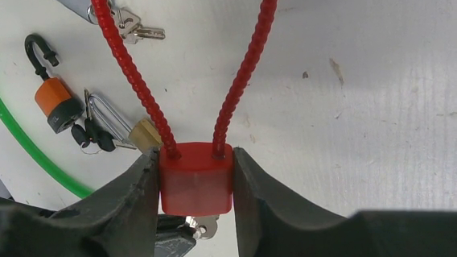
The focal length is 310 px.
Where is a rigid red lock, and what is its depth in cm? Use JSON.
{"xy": [196, 181], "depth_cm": 13.4}
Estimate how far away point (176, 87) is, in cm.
22.5
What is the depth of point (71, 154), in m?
0.370
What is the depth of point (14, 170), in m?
0.515
